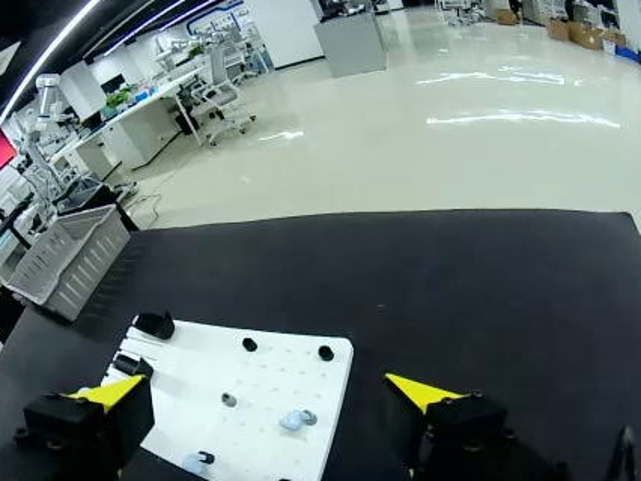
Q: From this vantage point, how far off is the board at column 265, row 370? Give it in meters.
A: 0.28
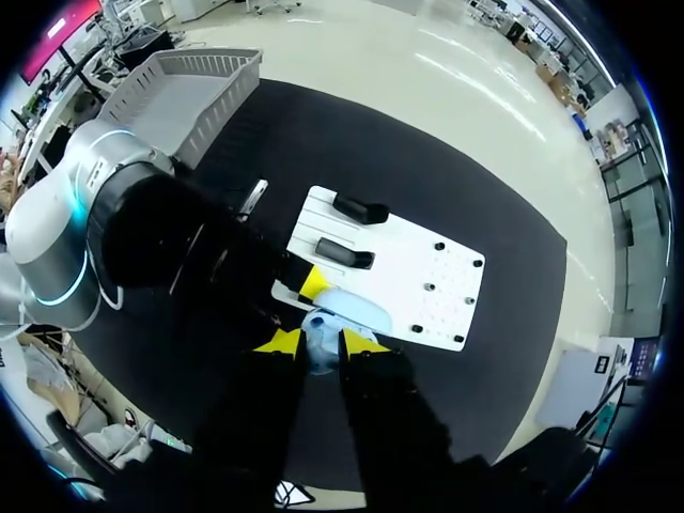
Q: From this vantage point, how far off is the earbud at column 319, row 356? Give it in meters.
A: 0.10
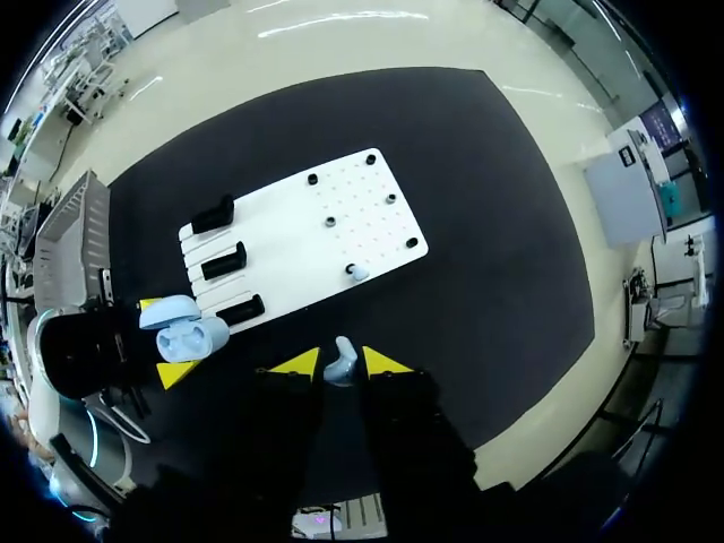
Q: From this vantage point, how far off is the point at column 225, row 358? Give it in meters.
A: 0.26
